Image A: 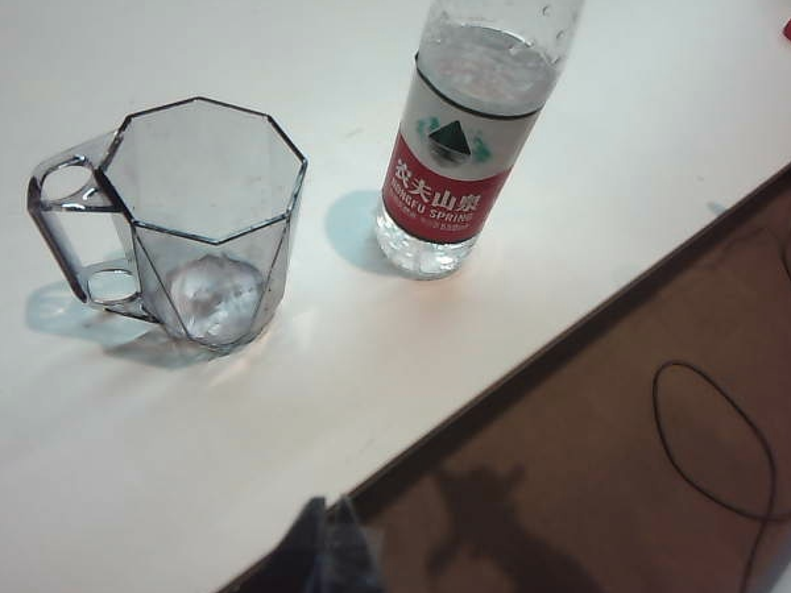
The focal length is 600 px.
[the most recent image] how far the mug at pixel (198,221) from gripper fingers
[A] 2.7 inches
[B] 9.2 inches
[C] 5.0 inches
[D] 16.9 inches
B

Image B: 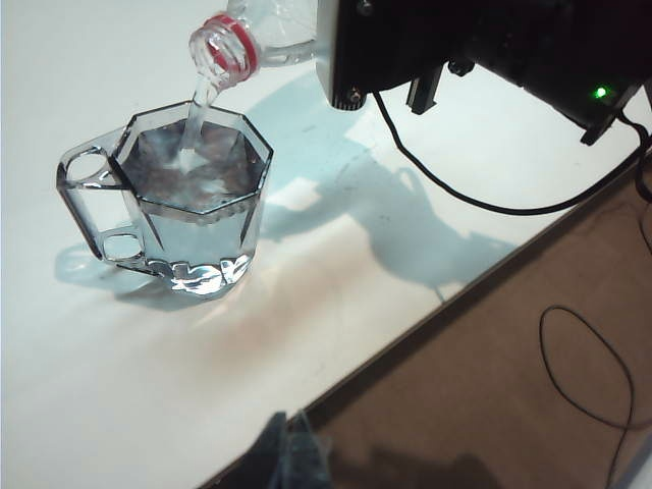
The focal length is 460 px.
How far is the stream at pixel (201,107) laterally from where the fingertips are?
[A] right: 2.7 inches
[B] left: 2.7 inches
B

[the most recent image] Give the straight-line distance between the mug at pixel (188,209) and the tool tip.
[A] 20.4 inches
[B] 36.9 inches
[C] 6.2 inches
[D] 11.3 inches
C

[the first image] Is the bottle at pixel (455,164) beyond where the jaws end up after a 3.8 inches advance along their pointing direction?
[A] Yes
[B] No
A

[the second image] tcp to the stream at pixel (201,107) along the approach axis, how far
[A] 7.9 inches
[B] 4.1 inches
A

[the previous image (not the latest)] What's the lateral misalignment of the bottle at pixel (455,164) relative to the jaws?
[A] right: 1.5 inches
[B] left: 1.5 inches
A

